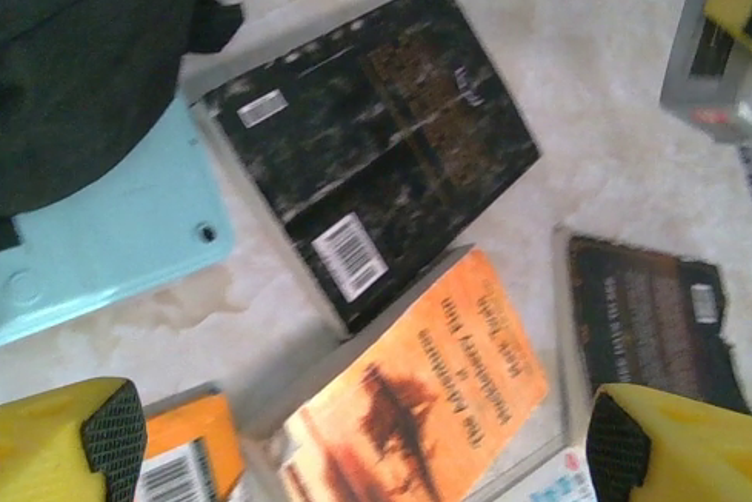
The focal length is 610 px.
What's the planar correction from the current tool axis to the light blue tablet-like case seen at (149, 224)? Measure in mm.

Move 95 millimetres to the left and 59 millimetres down.

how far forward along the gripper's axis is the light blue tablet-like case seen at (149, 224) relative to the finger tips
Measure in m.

Looks like 0.165 metres.

